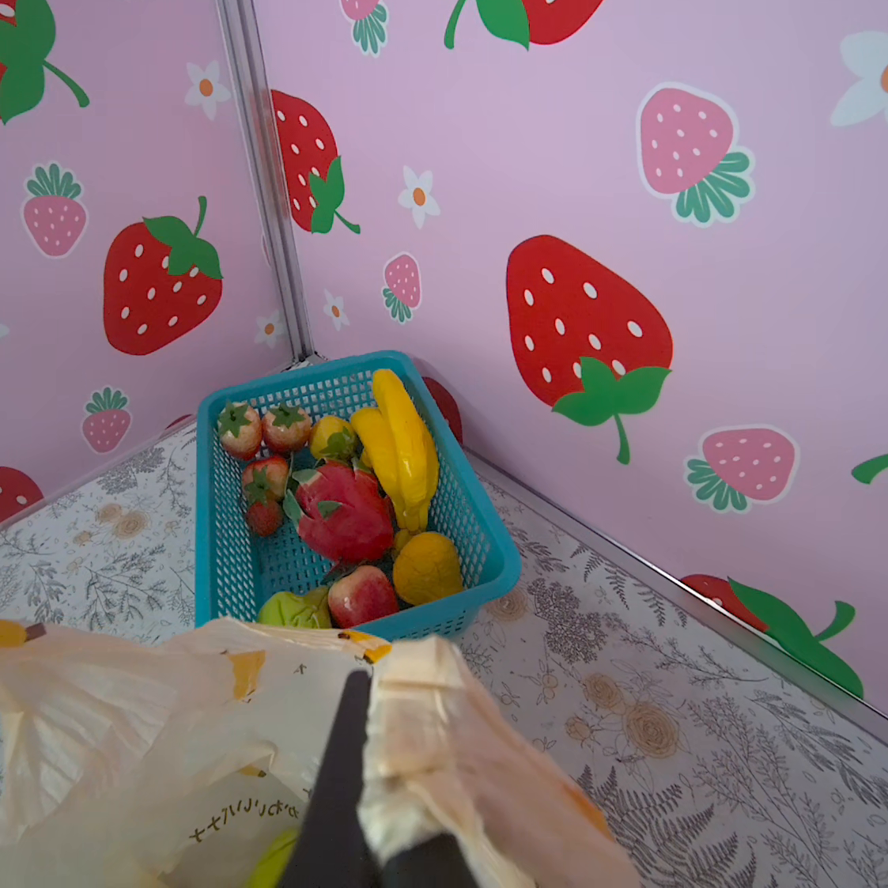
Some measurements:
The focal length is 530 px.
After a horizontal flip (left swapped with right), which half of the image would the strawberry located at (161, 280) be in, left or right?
Right
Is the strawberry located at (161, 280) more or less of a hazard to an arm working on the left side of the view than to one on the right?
More
